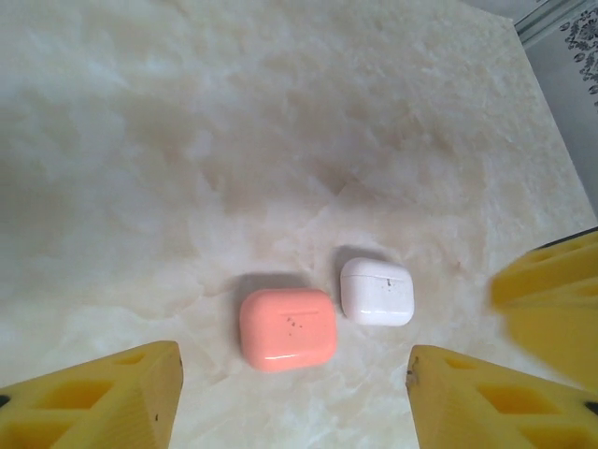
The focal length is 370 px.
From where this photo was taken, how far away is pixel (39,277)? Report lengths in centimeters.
around 16.6 cm
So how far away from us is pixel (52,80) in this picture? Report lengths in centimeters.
around 19.3 cm
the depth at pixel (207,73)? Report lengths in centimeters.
around 24.8 cm
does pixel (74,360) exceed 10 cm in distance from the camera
yes
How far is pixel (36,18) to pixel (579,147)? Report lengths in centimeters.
around 75.2 cm
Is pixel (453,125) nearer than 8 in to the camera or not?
no
